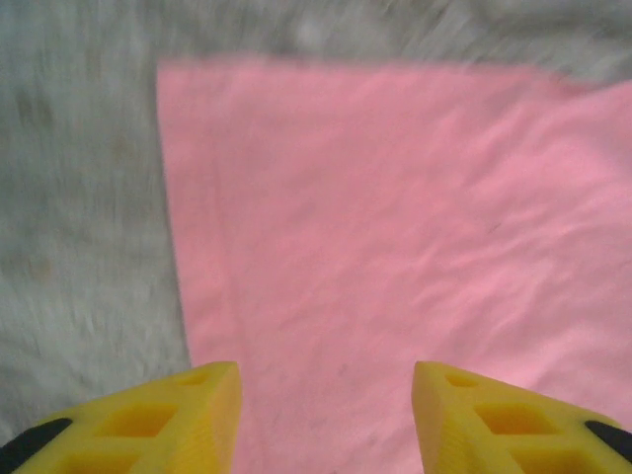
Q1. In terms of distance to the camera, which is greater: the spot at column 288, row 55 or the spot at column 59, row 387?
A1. That's the spot at column 288, row 55.

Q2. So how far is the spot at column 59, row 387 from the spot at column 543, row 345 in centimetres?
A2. approx 25.6 centimeters

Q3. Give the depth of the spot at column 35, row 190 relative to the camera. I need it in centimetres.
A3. About 17.2 centimeters.

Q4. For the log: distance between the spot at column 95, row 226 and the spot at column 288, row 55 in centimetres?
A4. approx 13.2 centimeters

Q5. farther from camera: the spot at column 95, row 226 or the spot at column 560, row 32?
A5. It's the spot at column 560, row 32.

